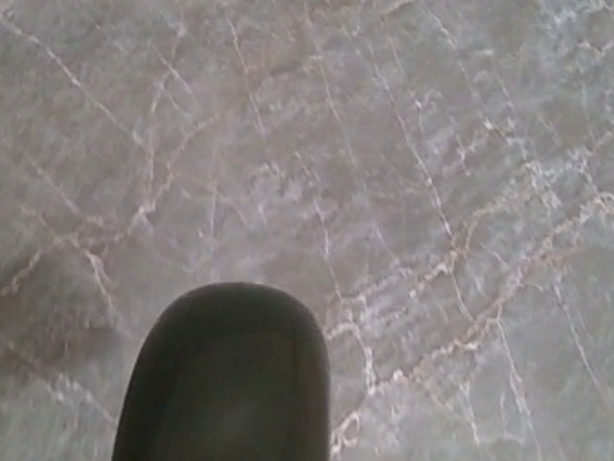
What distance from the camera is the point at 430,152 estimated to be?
164 millimetres

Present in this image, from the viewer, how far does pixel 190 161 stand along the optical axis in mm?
130

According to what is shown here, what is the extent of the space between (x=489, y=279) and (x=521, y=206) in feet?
0.067

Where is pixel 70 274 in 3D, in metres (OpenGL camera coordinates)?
(-0.040, -0.007, -0.117)

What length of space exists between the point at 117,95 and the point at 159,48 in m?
0.012

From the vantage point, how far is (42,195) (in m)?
0.115

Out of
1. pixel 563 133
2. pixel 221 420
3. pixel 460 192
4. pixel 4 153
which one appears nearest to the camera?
pixel 221 420

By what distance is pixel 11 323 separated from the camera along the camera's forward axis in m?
0.111

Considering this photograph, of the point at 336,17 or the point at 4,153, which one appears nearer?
the point at 4,153

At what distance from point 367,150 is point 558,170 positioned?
0.060 m

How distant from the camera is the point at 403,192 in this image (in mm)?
159

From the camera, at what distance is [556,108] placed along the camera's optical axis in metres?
0.187

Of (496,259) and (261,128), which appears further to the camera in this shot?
(496,259)

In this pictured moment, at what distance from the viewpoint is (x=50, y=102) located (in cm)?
11.6

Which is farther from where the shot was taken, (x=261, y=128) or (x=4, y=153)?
(x=261, y=128)

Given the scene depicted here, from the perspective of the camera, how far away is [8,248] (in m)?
0.111

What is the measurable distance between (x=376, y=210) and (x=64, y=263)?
6.8 cm

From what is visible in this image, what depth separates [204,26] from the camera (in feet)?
0.434

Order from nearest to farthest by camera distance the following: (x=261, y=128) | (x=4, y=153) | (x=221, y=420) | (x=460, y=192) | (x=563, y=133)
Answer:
(x=221, y=420)
(x=4, y=153)
(x=261, y=128)
(x=460, y=192)
(x=563, y=133)

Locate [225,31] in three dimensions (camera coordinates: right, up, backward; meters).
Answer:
(-0.016, 0.037, -0.135)

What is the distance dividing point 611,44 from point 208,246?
12.8 centimetres

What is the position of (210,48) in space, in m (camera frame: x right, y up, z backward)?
(-0.018, 0.034, -0.133)

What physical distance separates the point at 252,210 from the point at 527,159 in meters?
0.077
